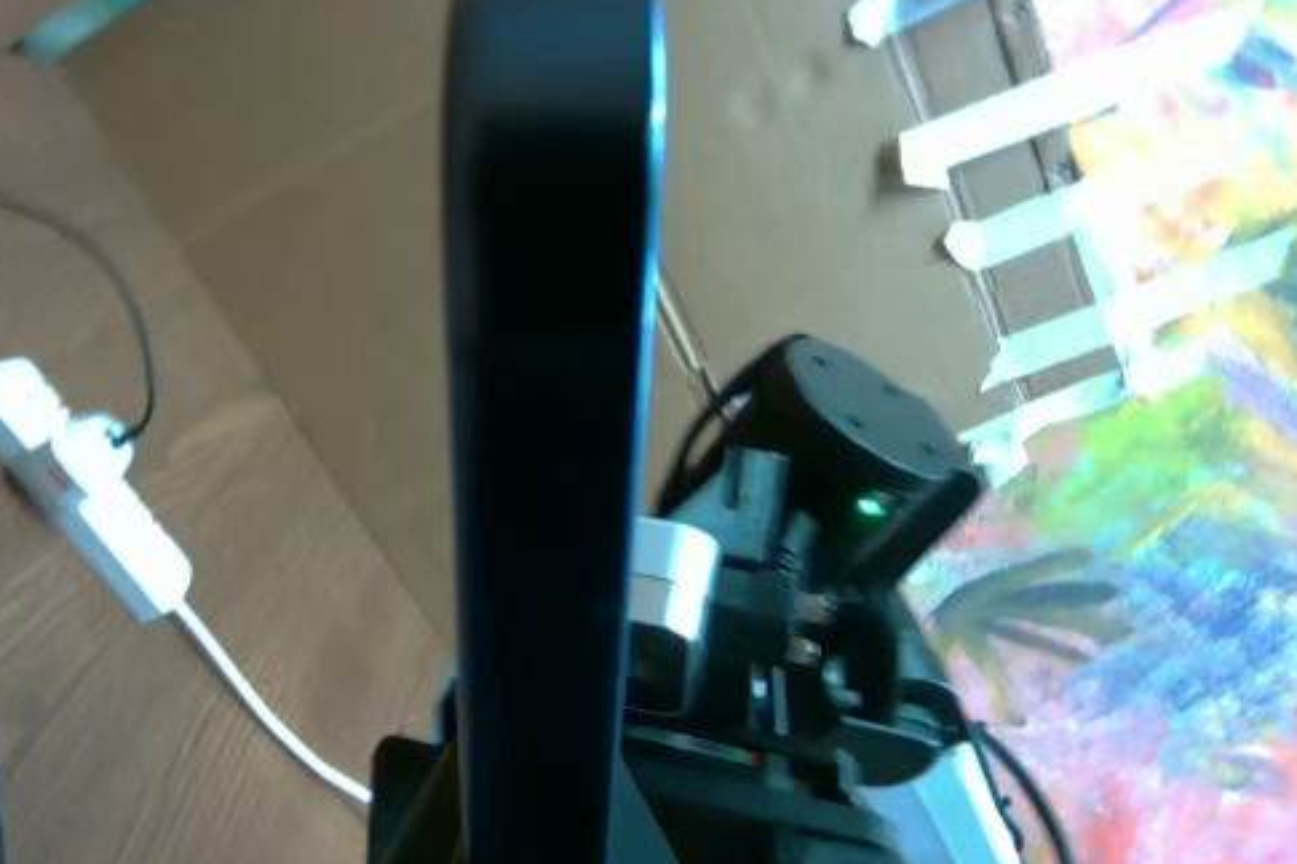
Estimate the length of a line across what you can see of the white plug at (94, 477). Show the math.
Real size ≈ 7.2 cm
Opposite edges: (49, 517), (130, 447)
Size in the image = √((130 - 49)² + (517 - 447)²) = 107 px
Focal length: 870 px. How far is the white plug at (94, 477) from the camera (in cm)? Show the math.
Depth = focal length × real size / size in the image = 870 × 7.2 / 107 = 58.5 cm
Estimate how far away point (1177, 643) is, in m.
1.085
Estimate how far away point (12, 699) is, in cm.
51.8
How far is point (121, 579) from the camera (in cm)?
62.7
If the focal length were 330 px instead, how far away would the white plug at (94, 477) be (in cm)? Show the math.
Depth = focal length × real size / size in the image = 330 × 7.2 / 107 = 22.2 cm
